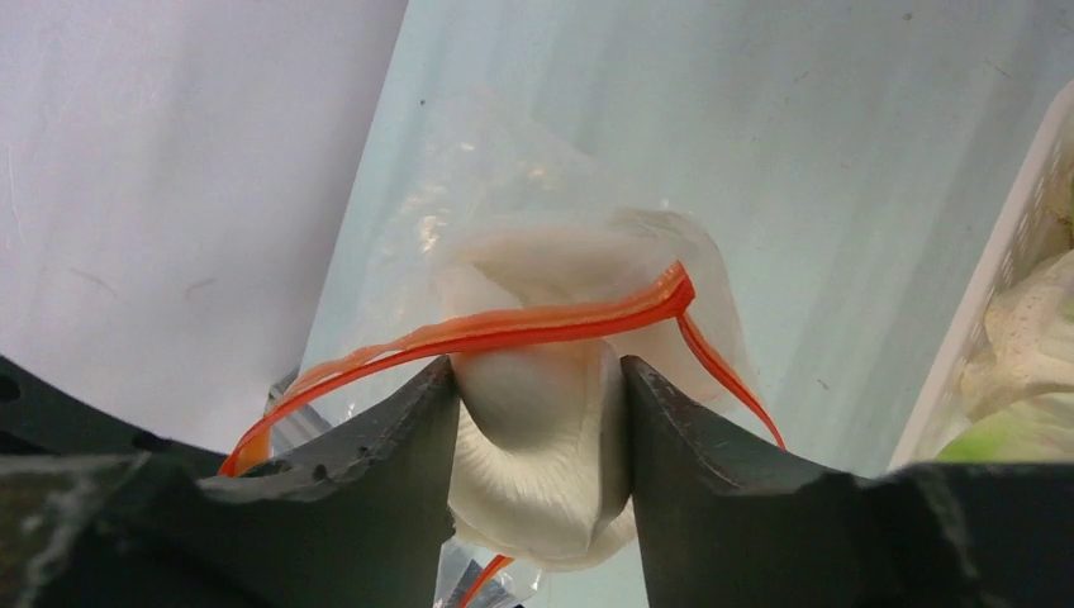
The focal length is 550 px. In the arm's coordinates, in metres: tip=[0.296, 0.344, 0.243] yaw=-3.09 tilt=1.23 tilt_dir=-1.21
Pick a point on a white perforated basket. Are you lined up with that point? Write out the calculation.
White perforated basket: at (1031, 234)
Spot straight below the gripper: (539, 368)
Error right in the image ≈ 0.111 m
Error up in the image ≈ 0.055 m
Image right, in the arm's axes = (cos(yaw), sin(yaw)) = (cos(-3.09), sin(-3.09)) = (-0.999, -0.052)
Image up, in the arm's axes = (-sin(yaw), cos(yaw)) = (0.052, -0.999)
Move = error right × image right + error up × image up = 0.111 × (-0.999, -0.052) + 0.055 × (0.052, -0.999) = (-0.108, -0.061) m
Goal = tip + move = (0.296, 0.344) + (-0.108, -0.061) = (0.188, 0.283) m
Length of the move = √((-0.108)² + (-0.061)²) = 0.124 m
Lined up (within 0.02 m)? 0.124 ≥ 0.02, so no
